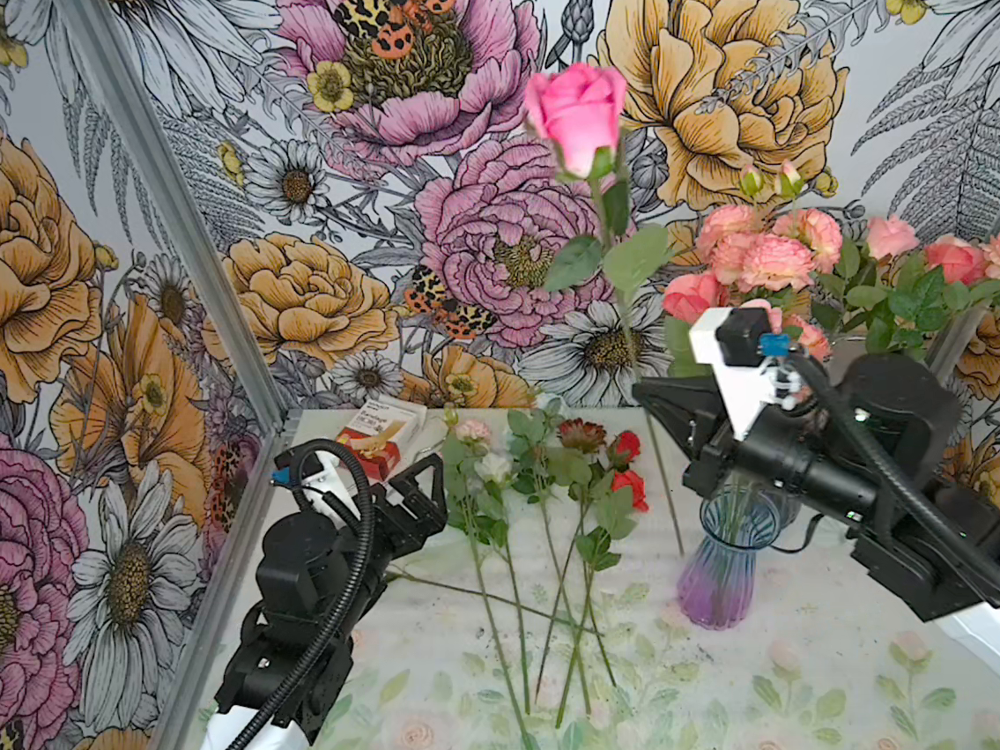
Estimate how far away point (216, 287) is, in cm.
103.3
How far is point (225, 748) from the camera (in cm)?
47.0
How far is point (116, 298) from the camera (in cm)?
84.3
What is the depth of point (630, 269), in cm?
43.7
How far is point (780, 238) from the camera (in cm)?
69.5
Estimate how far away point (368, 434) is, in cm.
114.8
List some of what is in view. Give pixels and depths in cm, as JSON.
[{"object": "pink purple glass vase", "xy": [716, 584], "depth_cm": 87.0}]
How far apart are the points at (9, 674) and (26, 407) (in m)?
0.273
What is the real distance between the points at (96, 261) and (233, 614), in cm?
50.0
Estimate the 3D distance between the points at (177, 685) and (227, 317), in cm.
56.4
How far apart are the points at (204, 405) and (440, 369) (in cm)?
38.4
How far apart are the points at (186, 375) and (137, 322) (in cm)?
12.7
